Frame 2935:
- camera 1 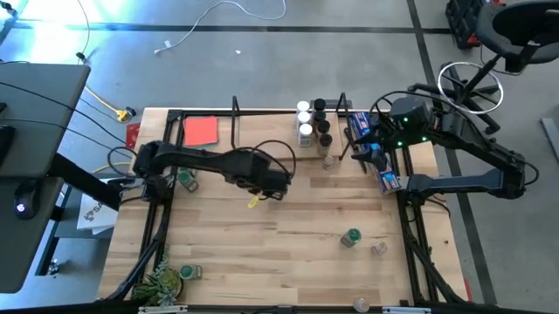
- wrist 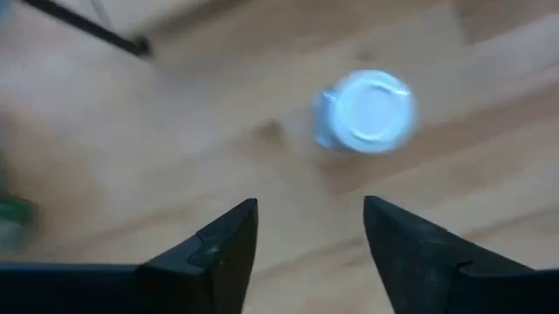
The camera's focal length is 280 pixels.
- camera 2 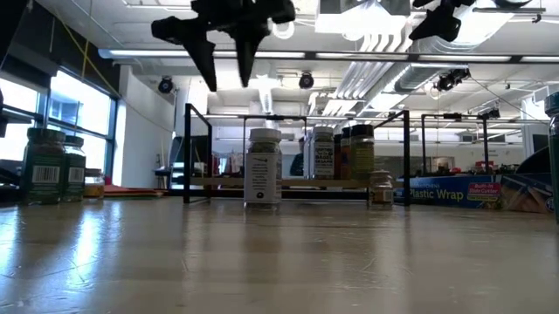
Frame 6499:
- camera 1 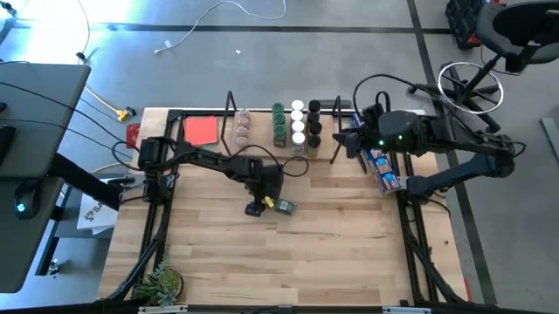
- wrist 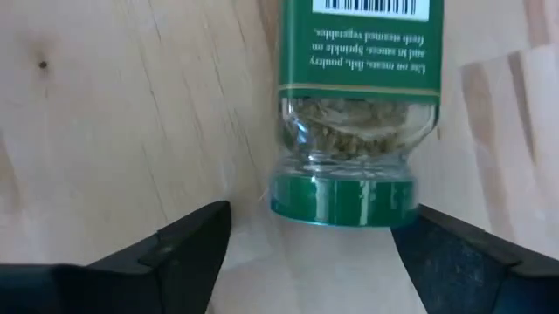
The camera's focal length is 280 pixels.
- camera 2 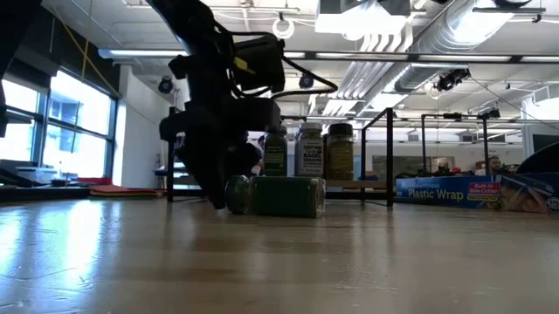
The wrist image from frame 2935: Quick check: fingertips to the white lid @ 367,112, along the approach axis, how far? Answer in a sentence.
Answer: That'd be 5.4 centimetres.
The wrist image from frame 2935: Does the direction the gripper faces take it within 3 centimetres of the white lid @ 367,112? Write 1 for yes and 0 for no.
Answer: 0
